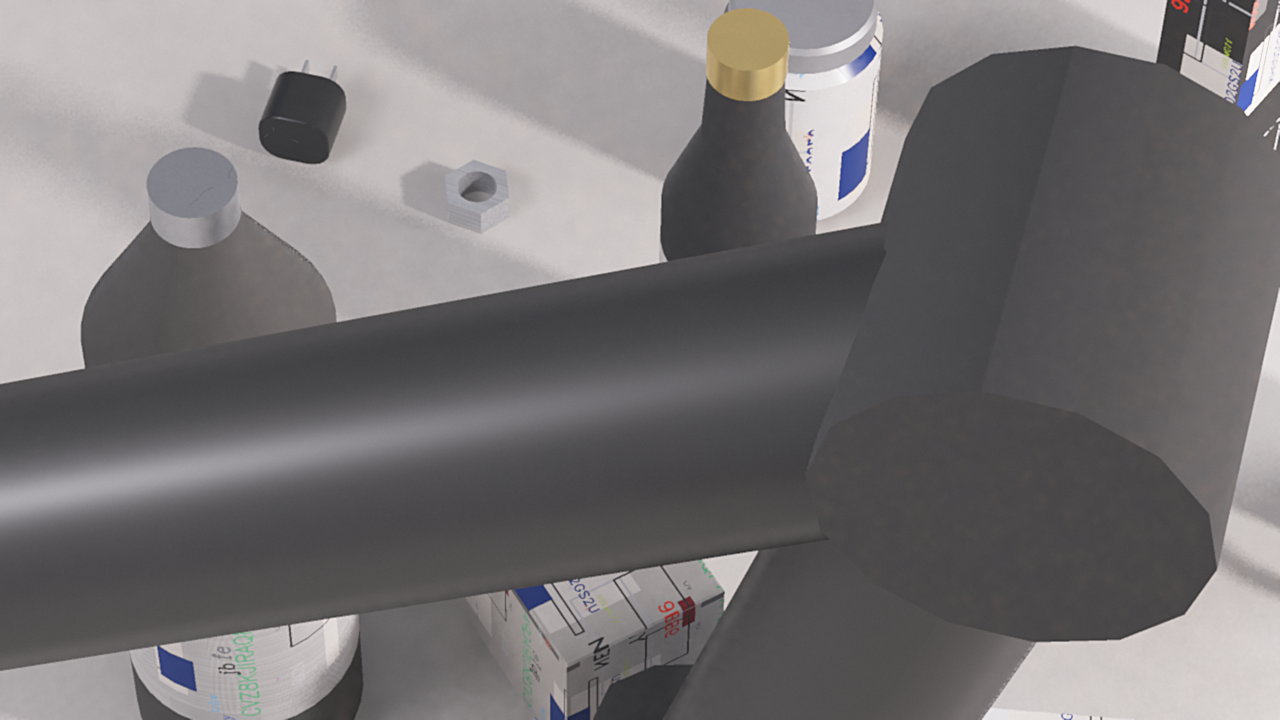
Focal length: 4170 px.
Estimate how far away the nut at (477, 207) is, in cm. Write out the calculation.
Physical size ≈ 3.2 cm
Edges: (474, 160), (480, 233)
Apparent size = √((480 − 474)² + (233 − 160)²) = 73 px
Distance from the camera = focal length × physical size / apparent size = 4170 × 3.2 / 73 = 182.8 cm
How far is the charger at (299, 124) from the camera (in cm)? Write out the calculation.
Physical size ≈ 3.8 cm
Edges: (286, 159), (318, 75)
Apparent size = √((318 − 286)² + (159 − 75)²) = 90 px
Distance from the camera = focal length × physical size / apparent size = 4170 × 3.8 / 90 = 176.1 cm
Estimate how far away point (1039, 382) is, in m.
1.043
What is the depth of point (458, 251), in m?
1.750
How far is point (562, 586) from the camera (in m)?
1.564
